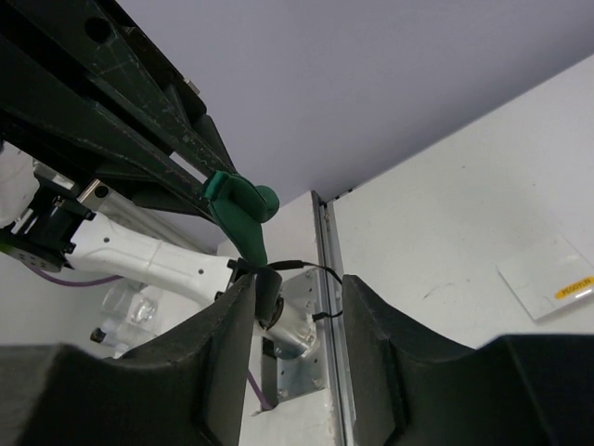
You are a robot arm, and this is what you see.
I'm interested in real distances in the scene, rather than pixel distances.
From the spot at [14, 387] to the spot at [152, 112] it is 11 centimetres.
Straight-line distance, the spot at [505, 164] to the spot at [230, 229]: 50 centimetres.
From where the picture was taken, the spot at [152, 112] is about 13 centimetres away.
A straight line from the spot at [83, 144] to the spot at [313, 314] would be 46 centimetres long.
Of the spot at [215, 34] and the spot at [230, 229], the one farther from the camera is the spot at [215, 34].
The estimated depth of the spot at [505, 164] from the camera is 51 centimetres.
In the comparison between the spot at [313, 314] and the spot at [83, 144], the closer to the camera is the spot at [83, 144].
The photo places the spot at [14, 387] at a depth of 3 centimetres.
